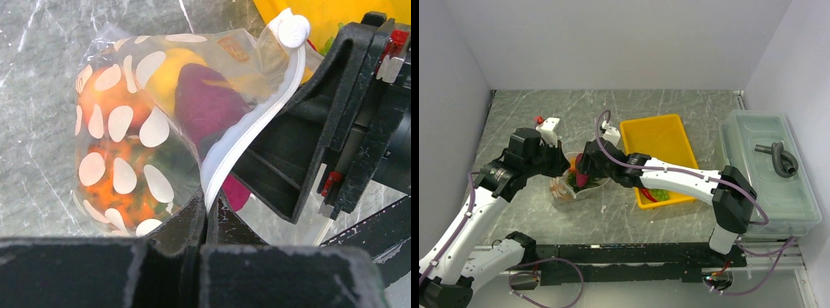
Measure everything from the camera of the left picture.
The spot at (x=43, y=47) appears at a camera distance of 32.5 cm.
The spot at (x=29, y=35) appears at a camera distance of 32.2 cm.
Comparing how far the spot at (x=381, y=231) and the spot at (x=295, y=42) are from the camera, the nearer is the spot at (x=295, y=42).
